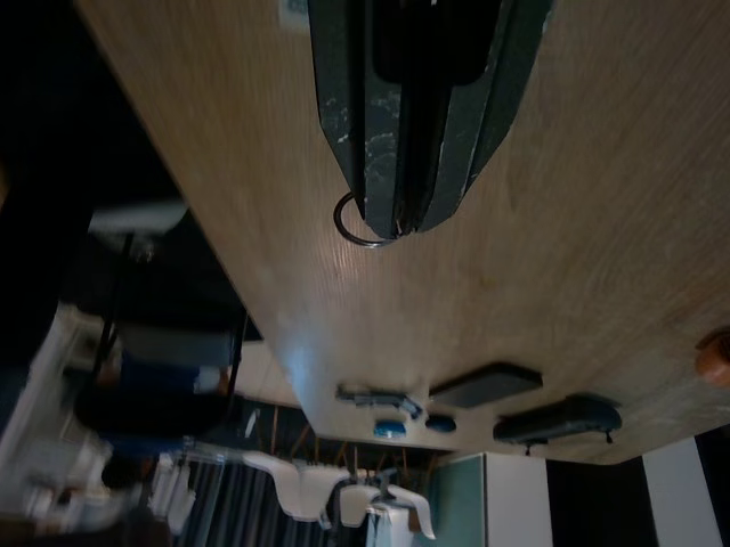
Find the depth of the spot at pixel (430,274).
The depth is 38 cm.
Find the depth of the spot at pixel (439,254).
The depth is 35 cm.
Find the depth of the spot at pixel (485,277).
The depth is 37 cm.
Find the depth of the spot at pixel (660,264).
The depth is 33 cm.
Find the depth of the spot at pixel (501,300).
The depth is 40 cm.
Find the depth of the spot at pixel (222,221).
The depth is 34 cm.
